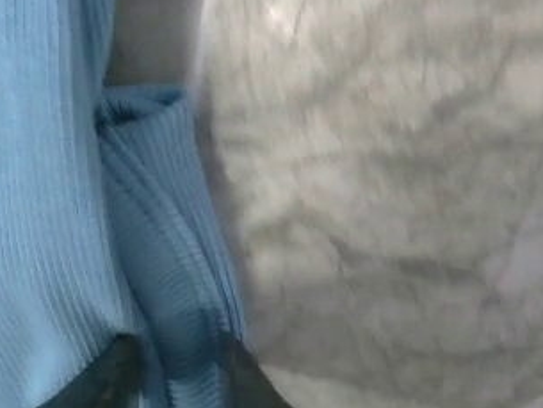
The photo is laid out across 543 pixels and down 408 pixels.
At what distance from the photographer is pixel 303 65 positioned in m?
0.129

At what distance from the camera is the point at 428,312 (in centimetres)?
13.9

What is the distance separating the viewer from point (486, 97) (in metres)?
0.124

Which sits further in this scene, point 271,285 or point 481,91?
point 271,285

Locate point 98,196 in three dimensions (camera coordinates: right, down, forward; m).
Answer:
(-0.031, -0.001, 0.125)

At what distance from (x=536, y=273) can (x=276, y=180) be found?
51mm

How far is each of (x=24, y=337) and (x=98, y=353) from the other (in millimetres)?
17

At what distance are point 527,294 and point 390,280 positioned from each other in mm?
25

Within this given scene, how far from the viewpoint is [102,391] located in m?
0.110

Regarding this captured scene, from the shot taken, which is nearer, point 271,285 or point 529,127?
point 529,127

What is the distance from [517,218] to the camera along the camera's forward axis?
0.129 metres

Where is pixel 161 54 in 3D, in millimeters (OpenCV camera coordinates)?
(-21, -28, 135)

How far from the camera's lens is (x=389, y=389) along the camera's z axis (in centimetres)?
14.7

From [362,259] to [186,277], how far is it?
0.114ft

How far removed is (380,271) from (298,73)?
41 mm

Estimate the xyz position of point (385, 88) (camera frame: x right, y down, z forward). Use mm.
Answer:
(20, -20, 127)

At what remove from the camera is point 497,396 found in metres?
0.141

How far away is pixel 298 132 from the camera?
0.439 ft

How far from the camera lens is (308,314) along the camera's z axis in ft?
0.478
